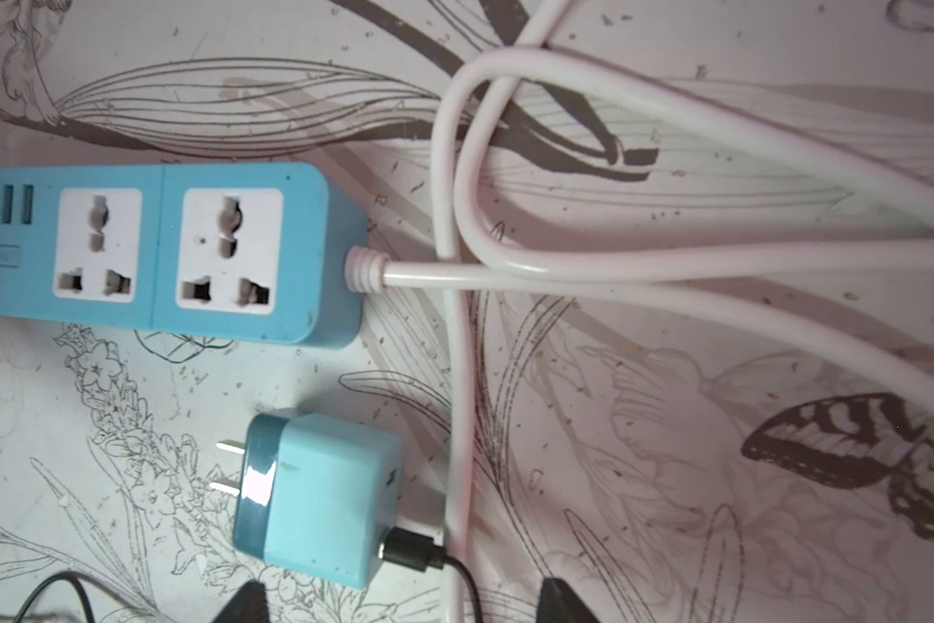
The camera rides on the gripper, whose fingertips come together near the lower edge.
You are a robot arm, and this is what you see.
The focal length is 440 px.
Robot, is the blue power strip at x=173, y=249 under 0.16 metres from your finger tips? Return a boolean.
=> True
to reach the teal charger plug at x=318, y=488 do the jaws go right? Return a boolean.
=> False
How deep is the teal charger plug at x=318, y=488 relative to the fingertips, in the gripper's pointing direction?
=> Approximately 3.6 centimetres
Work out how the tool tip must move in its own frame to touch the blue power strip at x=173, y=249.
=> 7.1 centimetres to the left / 5.4 centimetres up / 7.2 centimetres forward
